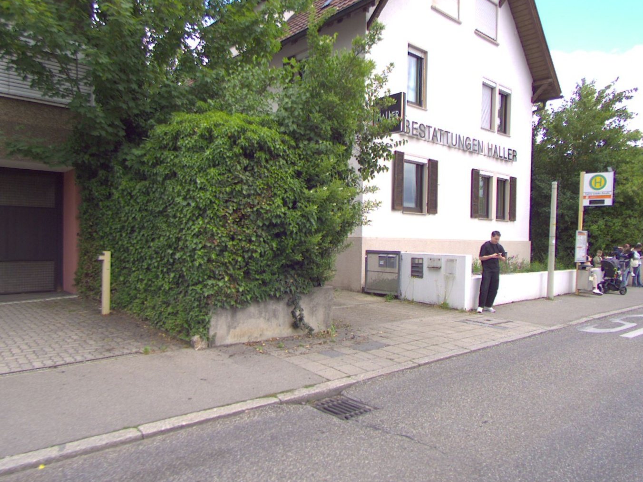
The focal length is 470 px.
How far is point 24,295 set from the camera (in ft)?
31.2

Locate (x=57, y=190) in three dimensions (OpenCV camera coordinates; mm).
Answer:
(-6153, -1131, 10543)

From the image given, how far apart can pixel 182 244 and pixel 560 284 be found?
11.6 meters

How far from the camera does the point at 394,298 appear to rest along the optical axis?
451 inches

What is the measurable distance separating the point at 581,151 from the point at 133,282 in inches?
768

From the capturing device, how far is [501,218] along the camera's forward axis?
17831 mm

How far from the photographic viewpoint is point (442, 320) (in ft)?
29.9

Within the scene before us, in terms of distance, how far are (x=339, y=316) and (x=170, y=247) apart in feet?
11.6

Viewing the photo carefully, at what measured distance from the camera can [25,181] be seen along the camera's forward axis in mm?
10098

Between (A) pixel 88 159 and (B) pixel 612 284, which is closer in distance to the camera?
(A) pixel 88 159

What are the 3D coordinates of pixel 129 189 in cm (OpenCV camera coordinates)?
(-335, -86, 799)

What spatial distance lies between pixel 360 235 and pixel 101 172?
662 cm

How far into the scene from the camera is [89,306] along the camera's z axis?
813cm

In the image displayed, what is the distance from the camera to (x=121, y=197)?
8.06 metres

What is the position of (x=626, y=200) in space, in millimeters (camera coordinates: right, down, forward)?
(11627, -1499, 19175)

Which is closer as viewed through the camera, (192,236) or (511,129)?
(192,236)

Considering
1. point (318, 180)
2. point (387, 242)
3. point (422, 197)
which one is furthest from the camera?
point (422, 197)

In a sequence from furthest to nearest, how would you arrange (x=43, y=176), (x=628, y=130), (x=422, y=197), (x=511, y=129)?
(x=628, y=130)
(x=511, y=129)
(x=422, y=197)
(x=43, y=176)

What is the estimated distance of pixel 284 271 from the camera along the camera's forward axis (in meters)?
7.01

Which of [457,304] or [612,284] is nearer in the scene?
[457,304]

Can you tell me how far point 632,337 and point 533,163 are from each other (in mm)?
12772

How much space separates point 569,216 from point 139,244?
17.7 metres

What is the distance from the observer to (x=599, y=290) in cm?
1499
